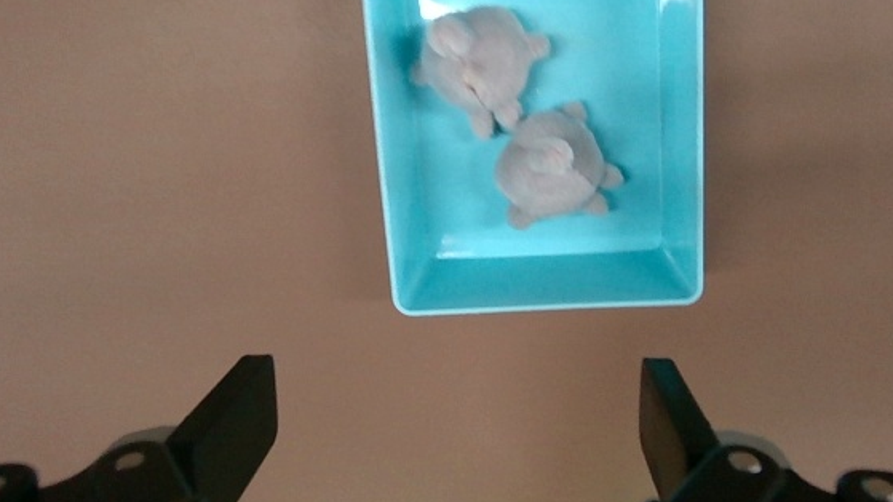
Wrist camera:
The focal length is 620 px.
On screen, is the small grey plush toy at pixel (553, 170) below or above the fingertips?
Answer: above
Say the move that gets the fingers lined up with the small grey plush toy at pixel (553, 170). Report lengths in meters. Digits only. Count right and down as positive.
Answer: (0.053, -0.027)
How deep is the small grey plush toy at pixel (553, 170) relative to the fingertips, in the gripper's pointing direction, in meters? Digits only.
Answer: 0.313
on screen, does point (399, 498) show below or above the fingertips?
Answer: below
